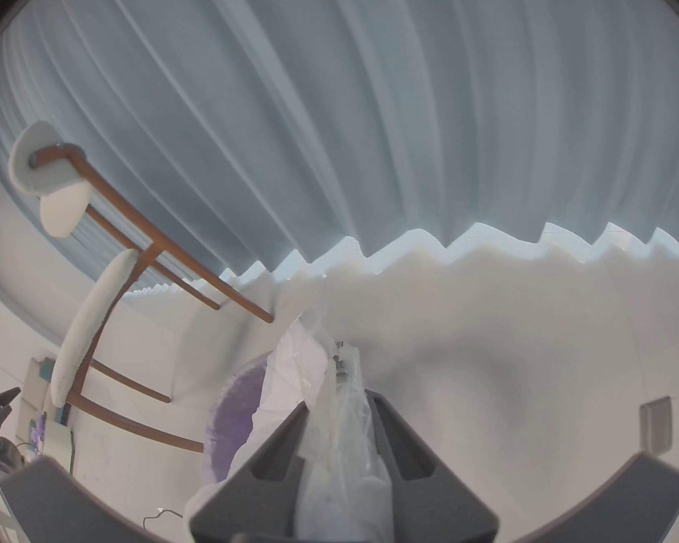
Tell me how far into the scene pixel column 362, row 345 sits, measured from the camera. 48.5 cm
Tell which is farther away: pixel column 209, row 433 or pixel column 343, row 211. pixel column 343, row 211
Tell me the distance between the camera and pixel column 413, row 200. 52.3 cm
Pixel column 310, row 262 or pixel column 358, row 198: which one is farther away from the camera? pixel column 310, row 262
i need the depth for pixel column 529, row 229 40.5 cm
How far do you reckon pixel column 358, row 198 is from pixel column 310, row 262? 28.3 cm
What distance separates pixel column 343, row 211 from pixel column 413, row 200? 18.3 cm
